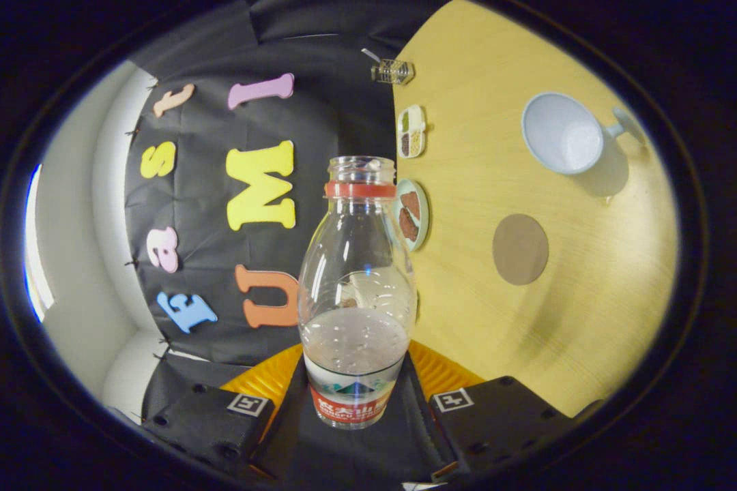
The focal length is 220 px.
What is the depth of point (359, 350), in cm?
9.0
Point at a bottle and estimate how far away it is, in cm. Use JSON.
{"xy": [357, 290], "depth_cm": 8.7}
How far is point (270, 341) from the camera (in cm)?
92.0
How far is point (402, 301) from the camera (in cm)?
9.3
